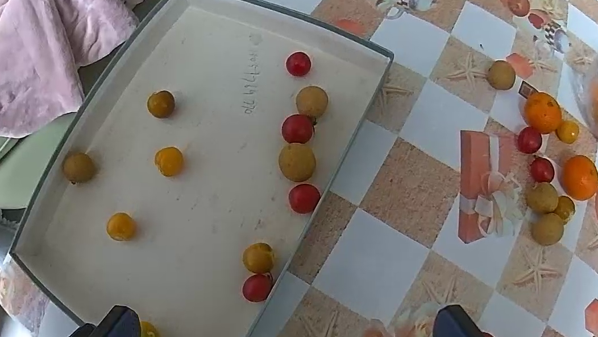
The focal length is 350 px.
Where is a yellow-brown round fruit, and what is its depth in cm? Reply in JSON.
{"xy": [295, 158], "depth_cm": 23.6}
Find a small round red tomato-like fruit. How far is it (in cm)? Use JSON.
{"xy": [301, 197], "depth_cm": 23.7}
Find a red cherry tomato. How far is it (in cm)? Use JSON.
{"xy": [298, 63], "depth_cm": 25.6}
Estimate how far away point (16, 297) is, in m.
0.26
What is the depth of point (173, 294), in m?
0.24
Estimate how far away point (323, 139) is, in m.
0.26
